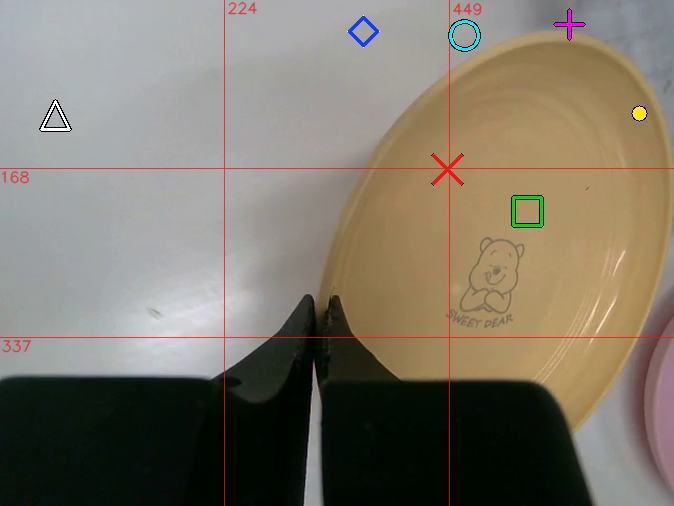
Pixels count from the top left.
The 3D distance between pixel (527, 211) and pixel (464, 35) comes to 15 cm.
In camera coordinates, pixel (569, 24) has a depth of 27 cm.
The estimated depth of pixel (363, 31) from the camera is 26 cm.
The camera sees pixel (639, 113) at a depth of 17 cm.
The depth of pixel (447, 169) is 16 cm.
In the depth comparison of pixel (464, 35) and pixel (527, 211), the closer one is pixel (527, 211).
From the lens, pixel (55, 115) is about 24 cm away.
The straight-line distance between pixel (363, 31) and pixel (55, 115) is 19 cm.
